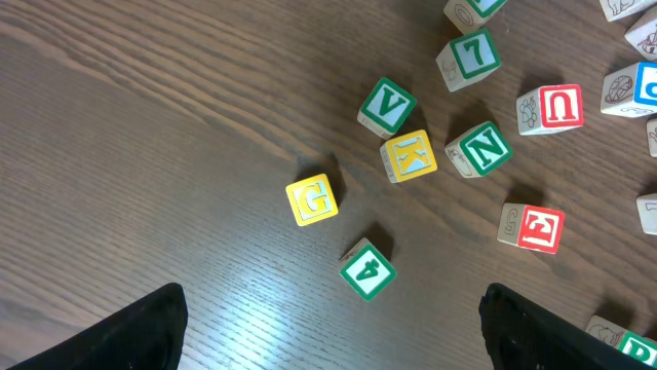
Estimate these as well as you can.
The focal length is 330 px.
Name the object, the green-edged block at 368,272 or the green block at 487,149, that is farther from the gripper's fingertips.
The green block.
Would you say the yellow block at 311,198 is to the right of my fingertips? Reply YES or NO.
NO.
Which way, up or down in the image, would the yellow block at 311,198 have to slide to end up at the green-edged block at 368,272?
Down.
